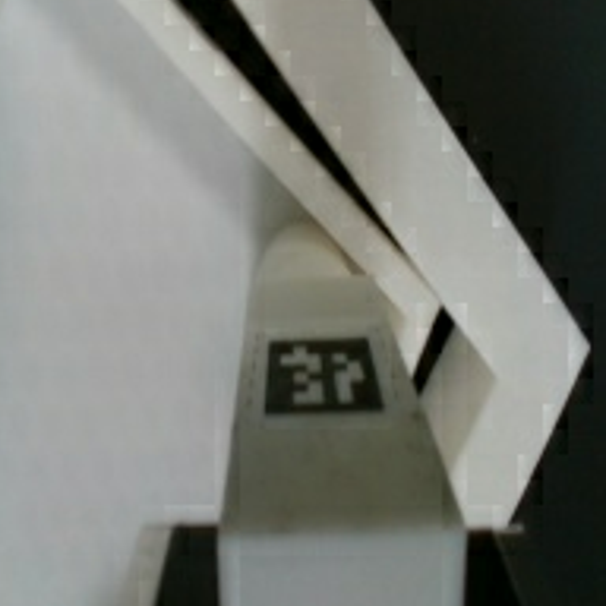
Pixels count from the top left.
How much deeper does the slab near [64, 329] sit in the image than the leg near [323, 392]?
approx. 7.1 centimetres
depth from camera for pixel [33, 576]
approx. 16.2 centimetres
Has pixel [279, 112] got more than 11 centimetres of space between it and the camera? True or false?
true
Need depth of pixel [320, 361] from the camera.
approx. 8.7 centimetres
Is pixel [285, 61] less than 30 centimetres away from where the picture was taken? True or false?
true
Which one is less deep in the scene, pixel [468, 254] or pixel [418, 500]?
pixel [418, 500]
How much is the distance from pixel [468, 254] to the leg near [323, 392]?
approx. 6.8 centimetres
At what distance from the camera does pixel [484, 433] appear?
approx. 14.3 centimetres
